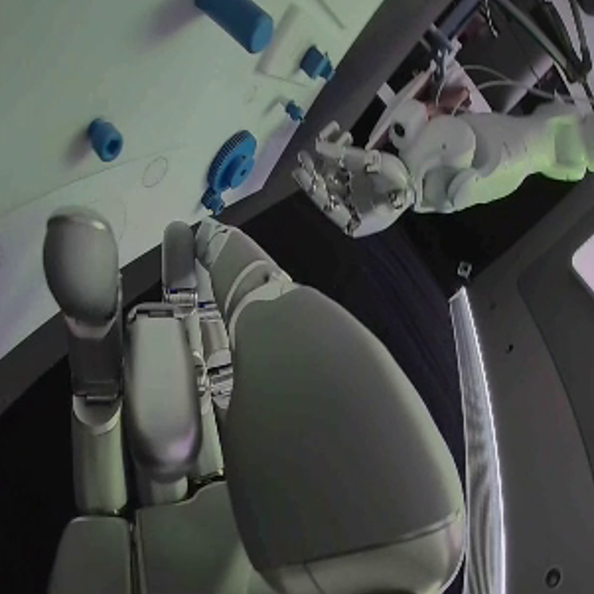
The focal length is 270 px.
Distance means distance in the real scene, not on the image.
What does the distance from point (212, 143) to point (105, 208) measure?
0.107 m

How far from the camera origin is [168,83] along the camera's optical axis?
0.414 feet

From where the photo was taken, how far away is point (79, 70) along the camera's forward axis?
0.074 m

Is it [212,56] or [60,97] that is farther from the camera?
[212,56]

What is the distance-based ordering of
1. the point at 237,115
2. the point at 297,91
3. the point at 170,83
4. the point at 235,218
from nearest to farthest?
1. the point at 170,83
2. the point at 237,115
3. the point at 297,91
4. the point at 235,218

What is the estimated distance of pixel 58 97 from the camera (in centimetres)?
7.2

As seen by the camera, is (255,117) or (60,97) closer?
(60,97)

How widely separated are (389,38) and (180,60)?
43.9 cm

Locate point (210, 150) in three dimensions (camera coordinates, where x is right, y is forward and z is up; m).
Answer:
(-0.077, 0.221, 0.108)

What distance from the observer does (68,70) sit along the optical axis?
68 mm

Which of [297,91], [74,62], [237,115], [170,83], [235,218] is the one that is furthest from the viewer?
[235,218]

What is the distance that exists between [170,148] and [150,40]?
8.1 cm

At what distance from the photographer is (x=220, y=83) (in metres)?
0.166

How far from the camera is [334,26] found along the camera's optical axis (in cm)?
21.6

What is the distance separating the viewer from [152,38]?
96mm

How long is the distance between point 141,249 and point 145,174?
81 millimetres

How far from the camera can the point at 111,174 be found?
13.3 centimetres

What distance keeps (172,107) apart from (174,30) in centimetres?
4.6

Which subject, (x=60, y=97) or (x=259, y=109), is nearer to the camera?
(x=60, y=97)

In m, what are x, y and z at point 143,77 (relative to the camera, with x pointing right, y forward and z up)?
(-0.078, 0.108, 0.094)

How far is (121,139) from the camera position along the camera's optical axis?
0.099 meters

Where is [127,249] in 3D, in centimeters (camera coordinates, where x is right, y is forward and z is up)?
(-15.0, 20.5, 3.6)

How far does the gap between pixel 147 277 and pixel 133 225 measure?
0.341 ft
